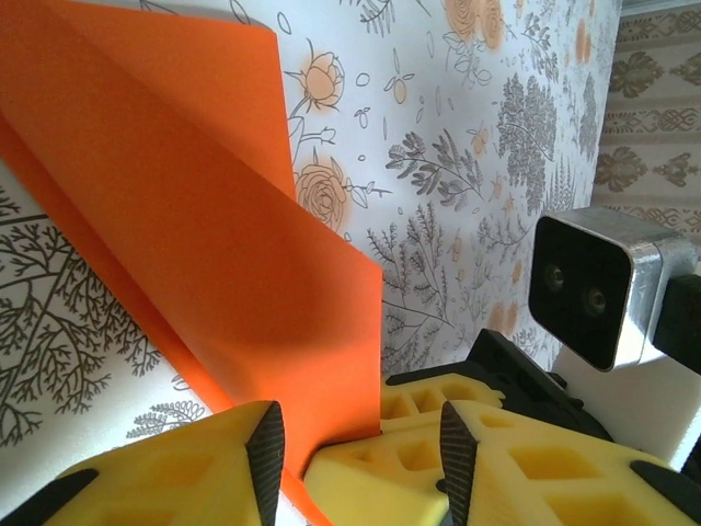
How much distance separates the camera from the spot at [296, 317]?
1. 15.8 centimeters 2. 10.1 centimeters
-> 2. 10.1 centimeters
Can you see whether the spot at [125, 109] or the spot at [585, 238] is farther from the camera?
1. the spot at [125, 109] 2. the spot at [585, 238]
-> 2. the spot at [585, 238]
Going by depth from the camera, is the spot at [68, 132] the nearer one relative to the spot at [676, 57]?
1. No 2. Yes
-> 2. Yes
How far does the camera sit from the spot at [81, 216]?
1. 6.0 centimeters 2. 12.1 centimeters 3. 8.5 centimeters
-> 3. 8.5 centimeters
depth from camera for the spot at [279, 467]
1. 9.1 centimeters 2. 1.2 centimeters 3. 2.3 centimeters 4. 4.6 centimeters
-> 1. 9.1 centimeters
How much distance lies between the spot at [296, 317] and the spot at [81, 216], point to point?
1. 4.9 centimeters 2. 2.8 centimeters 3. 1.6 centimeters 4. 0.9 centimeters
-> 1. 4.9 centimeters
